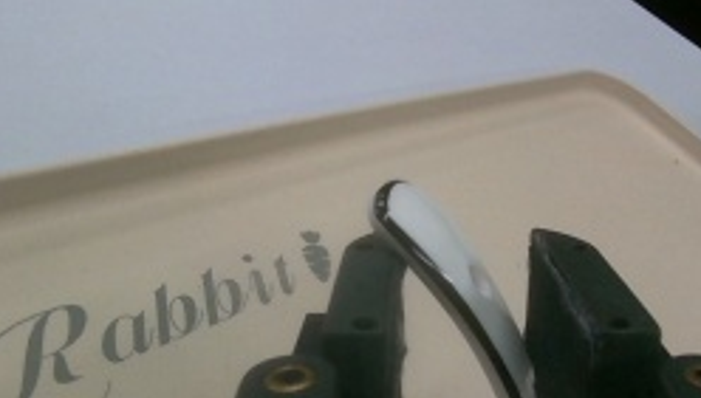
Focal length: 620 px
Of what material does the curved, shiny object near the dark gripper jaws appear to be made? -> It appears to be made of polished metal.
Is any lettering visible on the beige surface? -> Yes, there is lettering on the beige surface.
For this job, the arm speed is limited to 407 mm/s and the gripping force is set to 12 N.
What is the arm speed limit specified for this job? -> 407 mm/s
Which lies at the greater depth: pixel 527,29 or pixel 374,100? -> Pixel 527,29
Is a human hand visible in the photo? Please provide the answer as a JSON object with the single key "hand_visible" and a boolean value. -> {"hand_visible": false}
